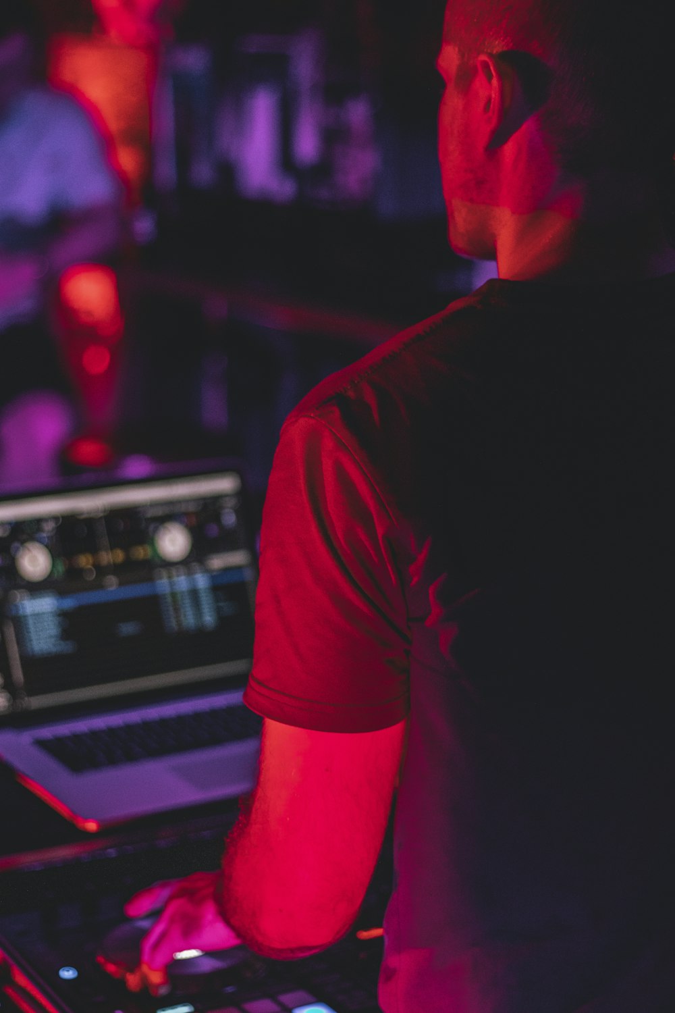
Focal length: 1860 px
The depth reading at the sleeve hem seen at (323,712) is 116.1 centimeters.
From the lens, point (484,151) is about 117.2 centimeters away.
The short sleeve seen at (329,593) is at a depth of 114.9 centimeters.
